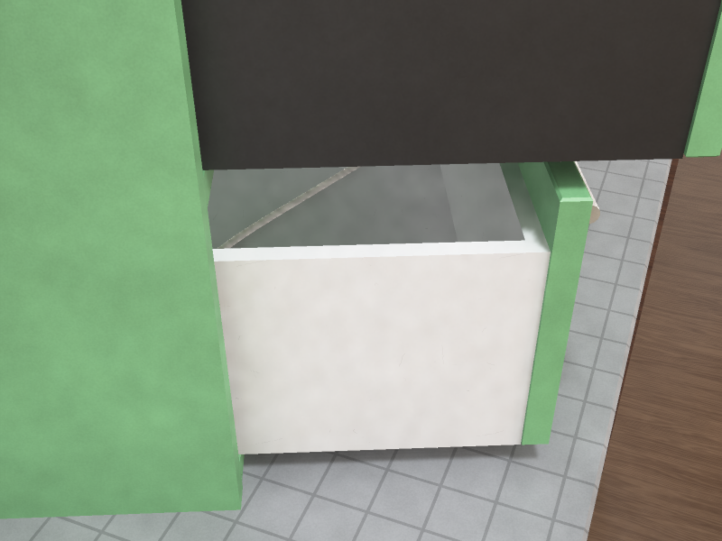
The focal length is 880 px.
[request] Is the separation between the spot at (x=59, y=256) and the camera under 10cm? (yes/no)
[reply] no
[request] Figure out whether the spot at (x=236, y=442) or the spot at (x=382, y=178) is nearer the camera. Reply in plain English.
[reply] Going with the spot at (x=236, y=442).
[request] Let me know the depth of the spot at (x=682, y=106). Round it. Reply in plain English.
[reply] Looks like 30cm.
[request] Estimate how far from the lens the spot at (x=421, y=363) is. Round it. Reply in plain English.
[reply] I'd estimate 36cm.
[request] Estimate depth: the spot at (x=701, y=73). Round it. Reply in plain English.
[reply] Depth: 29cm.
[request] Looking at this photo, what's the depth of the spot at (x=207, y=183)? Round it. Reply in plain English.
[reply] Around 31cm.
